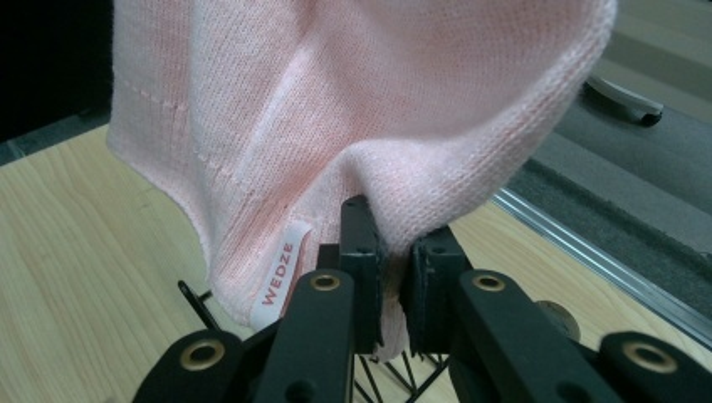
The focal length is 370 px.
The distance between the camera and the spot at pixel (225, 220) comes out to 13.4 cm.
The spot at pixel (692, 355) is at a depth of 32.3 cm.
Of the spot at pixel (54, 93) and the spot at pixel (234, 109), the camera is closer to the spot at pixel (234, 109).
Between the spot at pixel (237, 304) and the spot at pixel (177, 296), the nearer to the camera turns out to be the spot at pixel (237, 304).
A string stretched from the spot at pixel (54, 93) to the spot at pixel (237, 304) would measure 147.1 cm.
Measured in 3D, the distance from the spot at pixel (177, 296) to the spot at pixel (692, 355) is 47.0 cm.
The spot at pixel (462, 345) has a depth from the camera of 7.3 cm.
